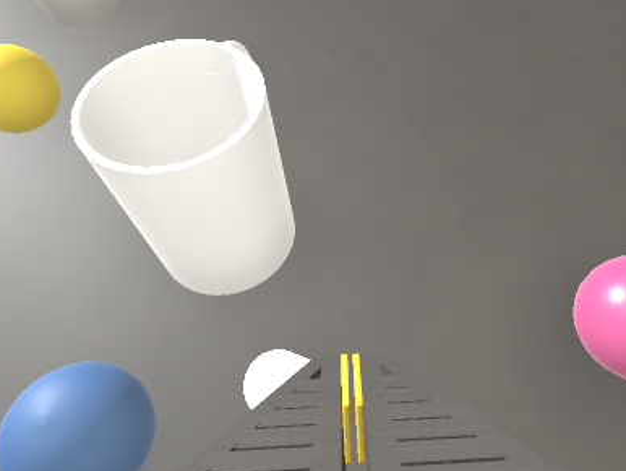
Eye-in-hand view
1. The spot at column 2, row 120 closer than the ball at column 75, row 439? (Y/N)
N
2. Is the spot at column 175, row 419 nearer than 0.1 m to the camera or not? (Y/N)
N
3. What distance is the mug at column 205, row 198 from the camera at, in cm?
Roughly 19.6 cm.
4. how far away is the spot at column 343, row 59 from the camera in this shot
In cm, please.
Maybe 36.2 cm.
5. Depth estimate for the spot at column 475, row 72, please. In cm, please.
Its depth is about 34.3 cm.
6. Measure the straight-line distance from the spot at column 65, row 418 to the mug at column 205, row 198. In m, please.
0.093 m
